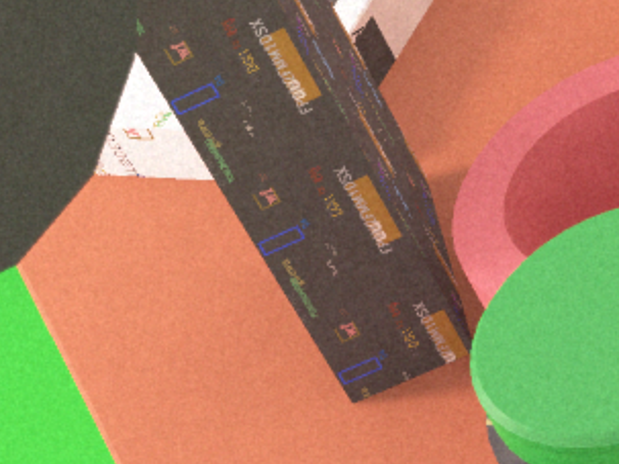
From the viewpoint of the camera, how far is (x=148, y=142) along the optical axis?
3.032 ft

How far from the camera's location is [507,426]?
1.976 ft

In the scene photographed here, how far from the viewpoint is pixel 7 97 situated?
25.0 centimetres

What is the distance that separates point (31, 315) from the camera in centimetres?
228.9

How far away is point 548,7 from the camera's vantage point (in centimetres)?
91.4
